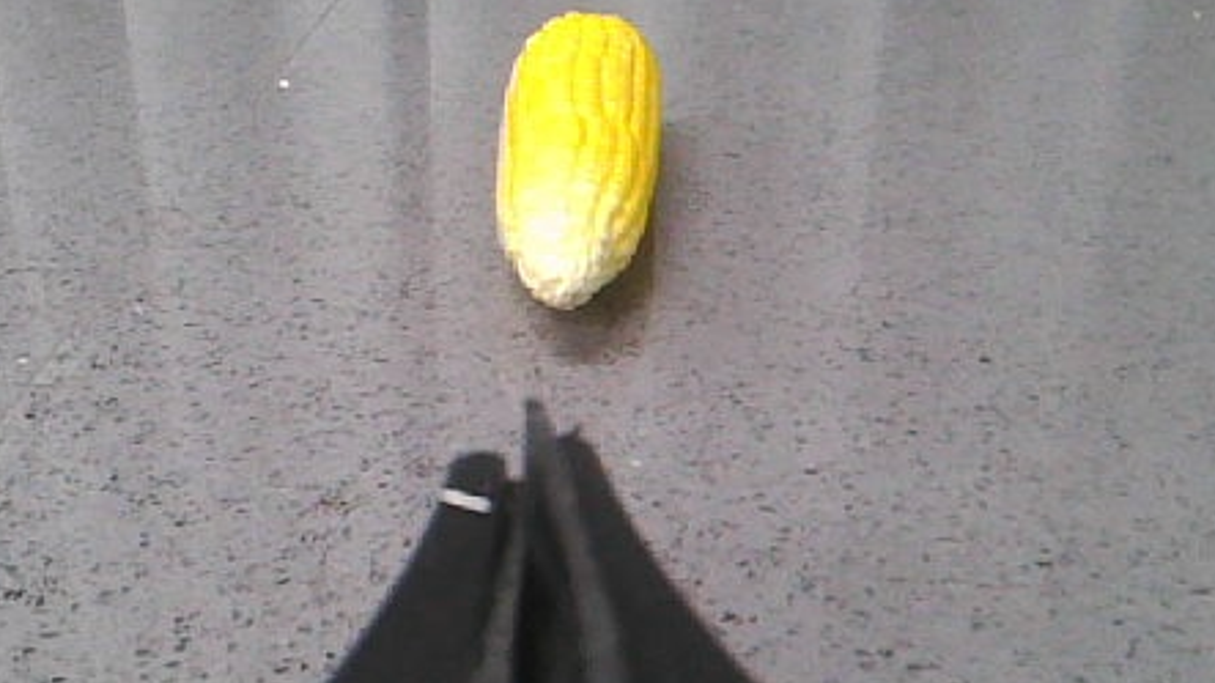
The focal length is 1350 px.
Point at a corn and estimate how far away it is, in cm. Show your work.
Location: (580, 154)
Opposite edges: (497, 154), (658, 167)
Apparent size = √((658 - 497)² + (167 - 154)²) = 162 px
True size ≈ 4.7 cm
Distance = focal length × true size / apparent size = 1350 × 4.7 / 162 = 39.2 cm
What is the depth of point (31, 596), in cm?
25.9
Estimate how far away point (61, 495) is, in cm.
29.0
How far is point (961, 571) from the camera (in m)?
0.27
